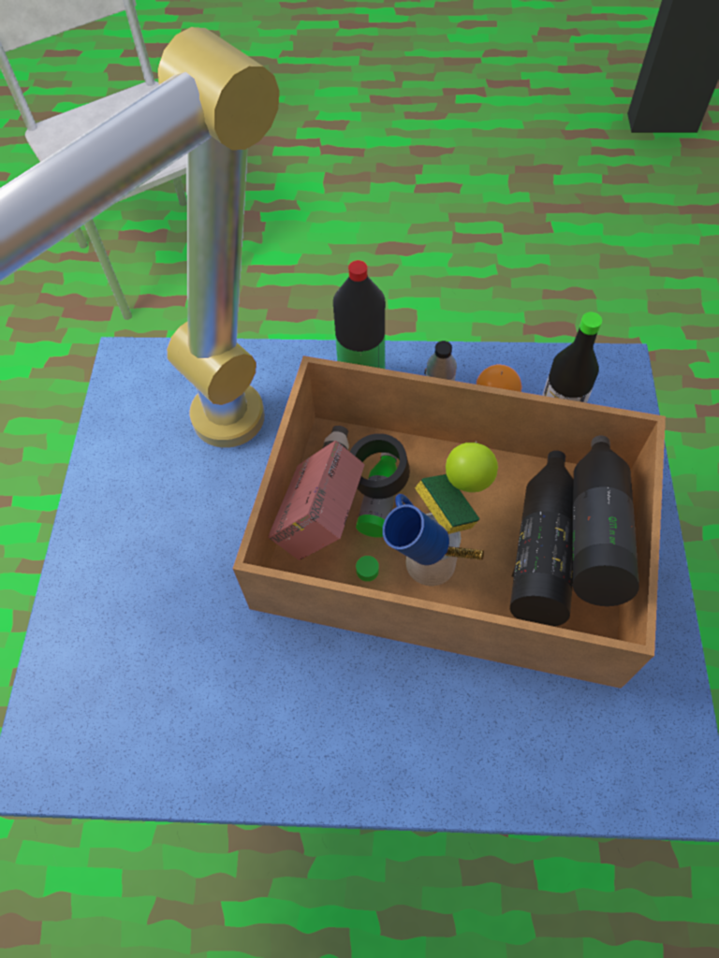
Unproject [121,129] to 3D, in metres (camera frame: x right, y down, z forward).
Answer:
(-0.276, -0.405, 0.913)

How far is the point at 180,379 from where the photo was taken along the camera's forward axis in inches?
60.21

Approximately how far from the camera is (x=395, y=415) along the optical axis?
1409 mm

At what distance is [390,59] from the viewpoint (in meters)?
3.193

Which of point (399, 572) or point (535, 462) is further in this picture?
point (535, 462)

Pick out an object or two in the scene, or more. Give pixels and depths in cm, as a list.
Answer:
- bottle (376,506): 131.8 cm

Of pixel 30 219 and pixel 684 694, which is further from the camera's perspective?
pixel 684 694

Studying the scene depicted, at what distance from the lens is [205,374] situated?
1273 mm

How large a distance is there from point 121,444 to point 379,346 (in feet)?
1.681

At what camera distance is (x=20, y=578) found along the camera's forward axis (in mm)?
2105

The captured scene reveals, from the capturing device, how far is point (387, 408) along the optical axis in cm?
139.5

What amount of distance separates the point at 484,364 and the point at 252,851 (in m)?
1.187

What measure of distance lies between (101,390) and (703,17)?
7.654ft

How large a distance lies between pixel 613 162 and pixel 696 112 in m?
0.345

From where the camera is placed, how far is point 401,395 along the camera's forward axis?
53.19 inches

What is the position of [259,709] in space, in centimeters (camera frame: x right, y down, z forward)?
(-15.4, 35.5, 121.3)

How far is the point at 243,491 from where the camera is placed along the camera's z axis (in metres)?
1.403
